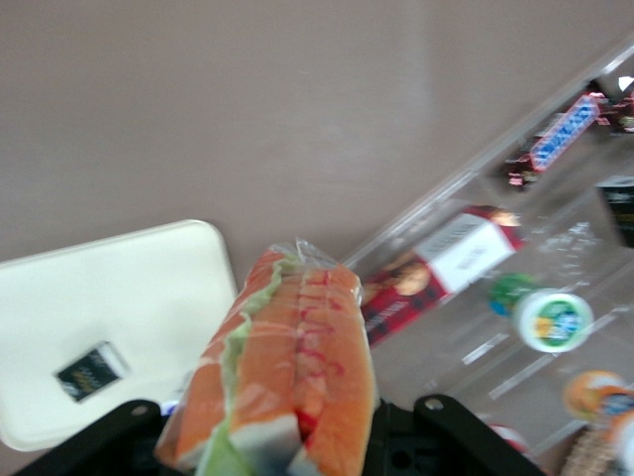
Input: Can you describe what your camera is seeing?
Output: A black gripper is at a wrapped sandwich-like item above a brownish-grey surface, with a white tray holding a small dark packet on the left and a clear container of snacks and other packaged items on the right.
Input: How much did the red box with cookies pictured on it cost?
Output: I can't tell its price from the picture.
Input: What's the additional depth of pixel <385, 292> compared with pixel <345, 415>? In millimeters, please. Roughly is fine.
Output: around 315 mm
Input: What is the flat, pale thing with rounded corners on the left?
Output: It looks like a white tray or board.
